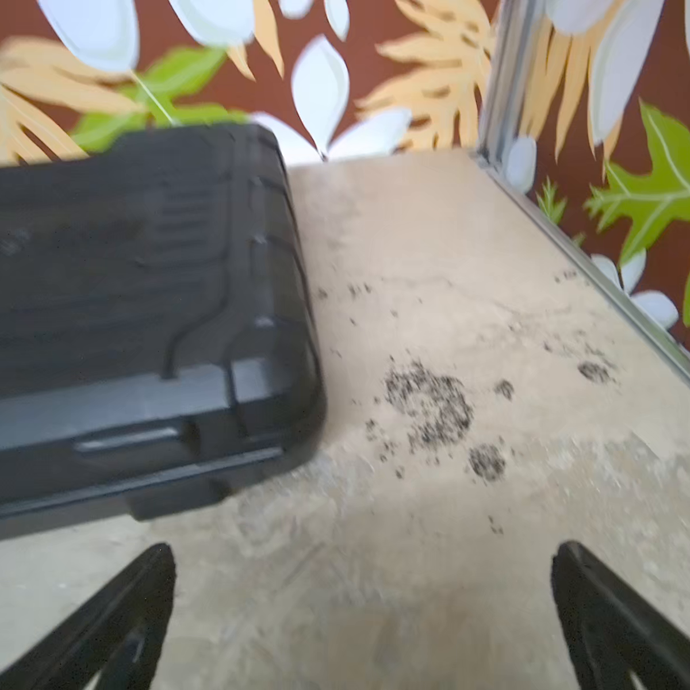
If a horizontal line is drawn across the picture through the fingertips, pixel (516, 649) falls below it.
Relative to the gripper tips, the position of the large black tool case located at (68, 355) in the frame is higher.
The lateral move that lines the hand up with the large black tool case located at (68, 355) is 114 mm to the left.
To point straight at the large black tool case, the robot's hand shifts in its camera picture up.
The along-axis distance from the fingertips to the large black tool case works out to 67 mm.
